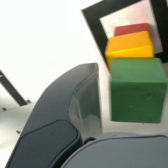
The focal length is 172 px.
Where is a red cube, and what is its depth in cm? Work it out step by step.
Pixel: (130, 29)
Endpoints: (114, 29), (149, 30)
Apparent size = sqrt((149 - 114)**2 + (30 - 29)**2) = 35 px
Physical size ~ 4.2 cm
Depth = focal length * physical size / apparent size = 172 * 4.2 / 35 = 20.6 cm
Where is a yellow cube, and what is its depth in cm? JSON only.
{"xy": [129, 46], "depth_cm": 15.2}
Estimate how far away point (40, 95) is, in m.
0.302
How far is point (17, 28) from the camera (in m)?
0.239
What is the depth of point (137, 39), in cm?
15.9
